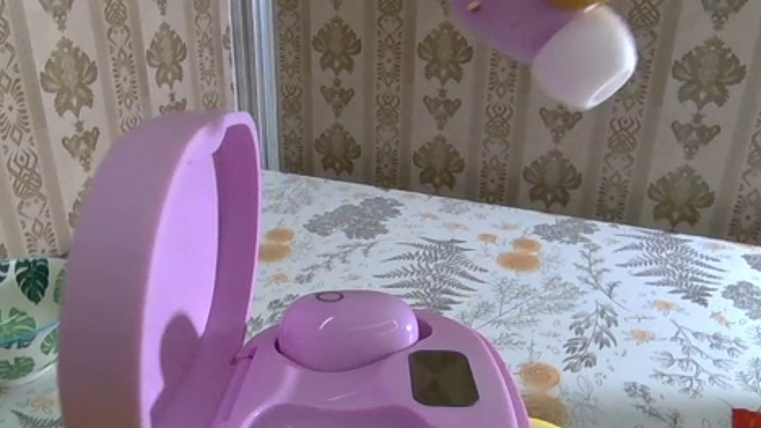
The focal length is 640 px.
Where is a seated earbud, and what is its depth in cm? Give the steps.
Pixel: (347, 327)
Endpoints: (276, 334), (418, 326)
Size in pixels = √((418 − 276)² + (334 − 326)²) = 142 px
True size ≈ 2.1 cm
Depth = focal length × true size ÷ size in pixels = 640 × 2.1 ÷ 142 = 9.5 cm
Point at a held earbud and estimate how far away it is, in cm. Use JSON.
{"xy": [530, 2], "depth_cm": 7.5}
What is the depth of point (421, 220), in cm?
69.3
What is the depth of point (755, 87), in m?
0.64
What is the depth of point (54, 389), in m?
0.42
